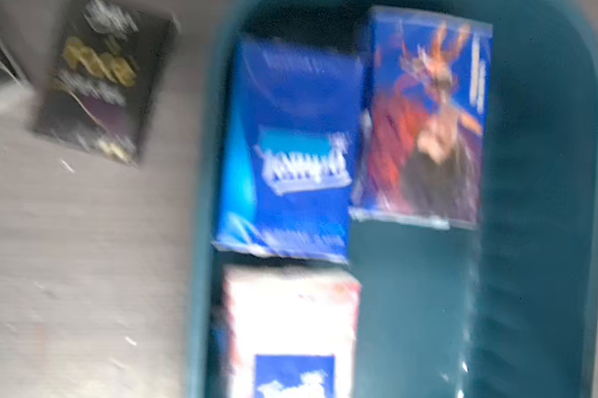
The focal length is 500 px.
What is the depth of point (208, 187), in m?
0.177
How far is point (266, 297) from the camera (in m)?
0.187
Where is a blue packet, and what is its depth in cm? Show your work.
Pixel: (296, 91)
Edges: (225, 143), (356, 157)
Apparent size = sqrt((356 - 225)^2 + (157 - 143)^2) = 132 px
Actual size: about 5.1 cm
Distance = focal length * actual size / apparent size = 500 * 5.1 / 132 = 19.3 cm
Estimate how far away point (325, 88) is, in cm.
18.9
